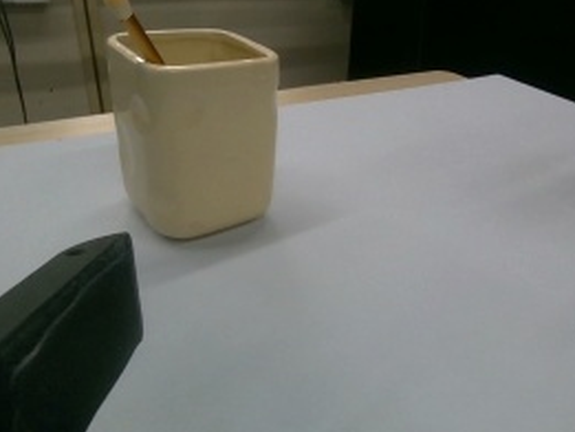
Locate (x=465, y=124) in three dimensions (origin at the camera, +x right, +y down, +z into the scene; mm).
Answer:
(198, -102, 518)

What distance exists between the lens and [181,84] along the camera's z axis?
9.71 inches

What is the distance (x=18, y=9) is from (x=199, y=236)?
4.104ft

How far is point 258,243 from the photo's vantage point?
30.9 centimetres

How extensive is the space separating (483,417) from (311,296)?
0.107 m

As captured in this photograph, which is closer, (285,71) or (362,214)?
(362,214)

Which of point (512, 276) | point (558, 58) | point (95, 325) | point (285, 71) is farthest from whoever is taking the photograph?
point (285, 71)

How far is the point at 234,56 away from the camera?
0.316 m

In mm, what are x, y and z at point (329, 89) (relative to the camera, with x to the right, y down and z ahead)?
(57, -172, 646)

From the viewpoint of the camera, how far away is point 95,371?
0.246 feet

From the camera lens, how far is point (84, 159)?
392mm

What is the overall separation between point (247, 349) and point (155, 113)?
129 millimetres

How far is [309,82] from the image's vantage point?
1.951m

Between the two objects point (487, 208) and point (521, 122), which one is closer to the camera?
point (487, 208)

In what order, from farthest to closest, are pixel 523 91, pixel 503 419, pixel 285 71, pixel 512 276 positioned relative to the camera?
pixel 285 71
pixel 523 91
pixel 512 276
pixel 503 419

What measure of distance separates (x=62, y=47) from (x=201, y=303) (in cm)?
133.9

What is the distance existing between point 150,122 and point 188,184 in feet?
0.134

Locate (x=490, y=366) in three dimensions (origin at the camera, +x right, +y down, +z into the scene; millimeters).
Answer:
(101, 75, 232)

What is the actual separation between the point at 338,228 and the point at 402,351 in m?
0.113

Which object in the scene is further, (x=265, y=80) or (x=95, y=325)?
(x=265, y=80)

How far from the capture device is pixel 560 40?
1132 mm

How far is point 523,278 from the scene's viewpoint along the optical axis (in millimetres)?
292

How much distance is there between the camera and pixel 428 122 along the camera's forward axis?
51.5cm
